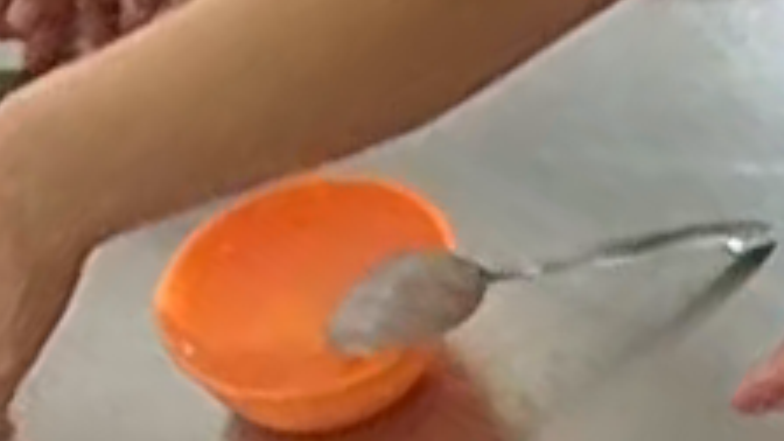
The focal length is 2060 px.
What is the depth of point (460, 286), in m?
0.737
